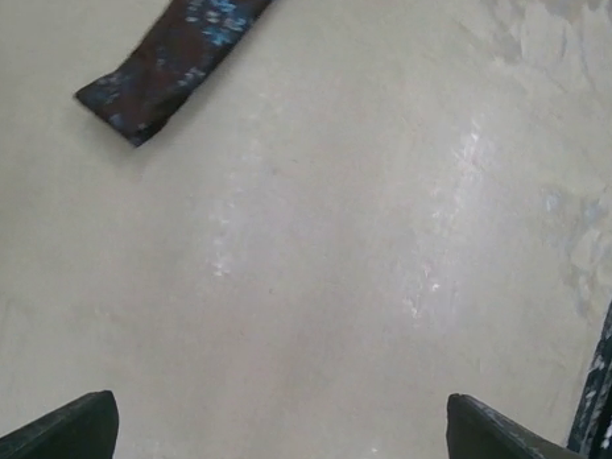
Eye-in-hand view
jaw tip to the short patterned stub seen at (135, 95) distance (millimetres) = 184
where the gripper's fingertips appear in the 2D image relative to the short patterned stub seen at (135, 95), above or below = below
